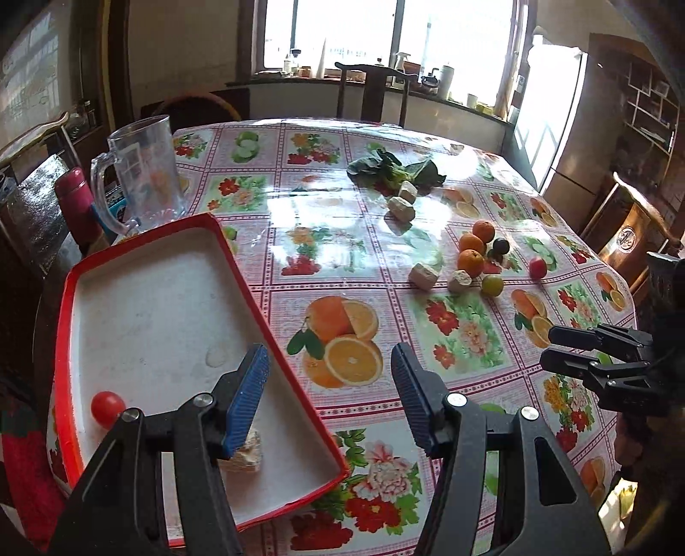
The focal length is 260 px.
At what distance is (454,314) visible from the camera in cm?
25.1

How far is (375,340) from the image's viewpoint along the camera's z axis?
0.734 feet

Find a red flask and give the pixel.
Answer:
(79, 201)

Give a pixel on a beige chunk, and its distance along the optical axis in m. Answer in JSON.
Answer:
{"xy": [246, 453], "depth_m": 0.126}

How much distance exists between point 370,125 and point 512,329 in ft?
1.63

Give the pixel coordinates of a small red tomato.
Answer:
[107,409]

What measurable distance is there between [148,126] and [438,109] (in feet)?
5.63

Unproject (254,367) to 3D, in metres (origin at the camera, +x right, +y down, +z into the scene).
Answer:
(-0.030, 0.035, 0.099)

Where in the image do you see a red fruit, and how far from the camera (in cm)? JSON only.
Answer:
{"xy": [537, 268], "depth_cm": 29.5}

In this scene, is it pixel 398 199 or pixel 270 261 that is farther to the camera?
pixel 398 199

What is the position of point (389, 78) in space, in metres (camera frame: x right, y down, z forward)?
(0.378, -1.257, 1.252)

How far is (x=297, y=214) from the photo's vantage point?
1.129 feet

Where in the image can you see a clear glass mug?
(146, 171)

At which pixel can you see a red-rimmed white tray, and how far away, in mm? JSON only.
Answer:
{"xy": [171, 314], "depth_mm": 219}

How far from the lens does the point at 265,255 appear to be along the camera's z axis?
286 mm

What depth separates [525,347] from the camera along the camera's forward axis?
0.23 meters

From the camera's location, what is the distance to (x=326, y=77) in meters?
1.29

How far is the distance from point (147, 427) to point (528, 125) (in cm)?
203.7

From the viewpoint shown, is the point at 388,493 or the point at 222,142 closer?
the point at 388,493

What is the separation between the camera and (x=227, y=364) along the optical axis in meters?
0.19

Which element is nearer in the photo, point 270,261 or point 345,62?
point 270,261

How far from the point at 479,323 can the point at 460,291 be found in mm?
42

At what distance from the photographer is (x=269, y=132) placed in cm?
44.2
